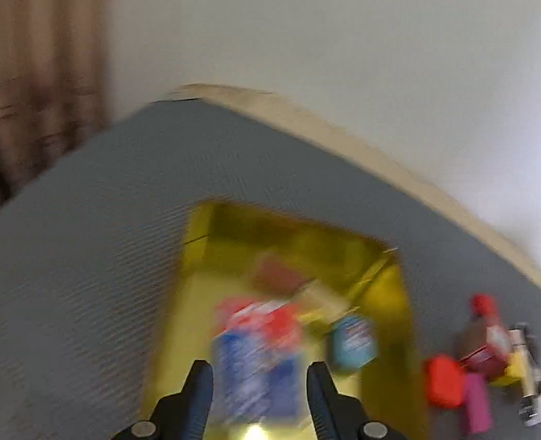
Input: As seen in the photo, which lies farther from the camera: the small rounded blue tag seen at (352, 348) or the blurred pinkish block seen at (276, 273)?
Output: The blurred pinkish block is the more distant one.
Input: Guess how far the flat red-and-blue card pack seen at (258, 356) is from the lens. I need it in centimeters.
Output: About 18.1 cm.
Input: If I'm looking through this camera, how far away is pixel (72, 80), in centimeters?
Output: About 52.4 cm from the camera.
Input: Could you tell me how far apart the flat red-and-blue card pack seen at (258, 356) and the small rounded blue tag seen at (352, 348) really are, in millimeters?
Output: About 80 mm, straight-line.
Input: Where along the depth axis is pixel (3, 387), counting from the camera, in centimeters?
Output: 14.1 cm or so.
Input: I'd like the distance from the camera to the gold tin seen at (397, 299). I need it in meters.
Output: 0.234 m or so.
